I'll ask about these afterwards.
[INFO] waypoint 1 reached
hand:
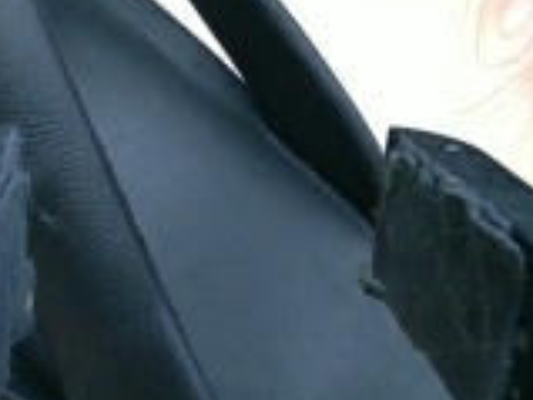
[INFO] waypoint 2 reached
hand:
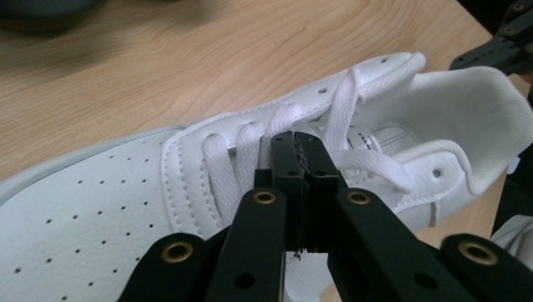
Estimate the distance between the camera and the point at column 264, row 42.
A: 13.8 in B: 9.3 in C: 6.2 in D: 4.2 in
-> B
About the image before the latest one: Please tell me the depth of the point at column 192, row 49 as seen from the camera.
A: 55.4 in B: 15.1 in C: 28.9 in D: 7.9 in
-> D
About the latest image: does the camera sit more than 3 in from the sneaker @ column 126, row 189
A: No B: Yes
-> B
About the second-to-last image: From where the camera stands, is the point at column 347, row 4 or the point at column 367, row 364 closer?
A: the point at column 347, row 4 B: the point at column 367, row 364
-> B
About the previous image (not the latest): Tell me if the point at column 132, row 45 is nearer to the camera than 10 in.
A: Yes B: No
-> A
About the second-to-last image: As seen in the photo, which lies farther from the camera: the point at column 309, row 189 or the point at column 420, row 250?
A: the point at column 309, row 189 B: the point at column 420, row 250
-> A
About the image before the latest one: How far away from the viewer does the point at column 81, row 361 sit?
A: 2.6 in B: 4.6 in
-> B
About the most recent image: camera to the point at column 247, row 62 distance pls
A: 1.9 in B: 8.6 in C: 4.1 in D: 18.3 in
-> B
